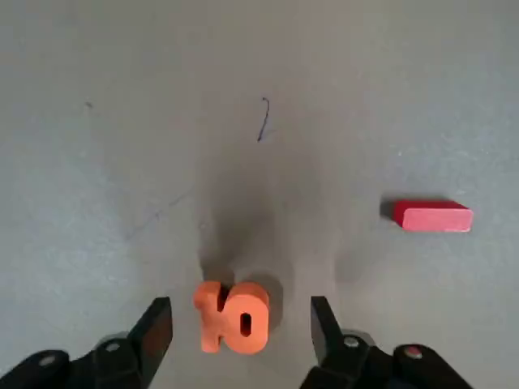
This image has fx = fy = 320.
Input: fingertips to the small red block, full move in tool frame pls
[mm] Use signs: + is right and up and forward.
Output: +82, +46, -4
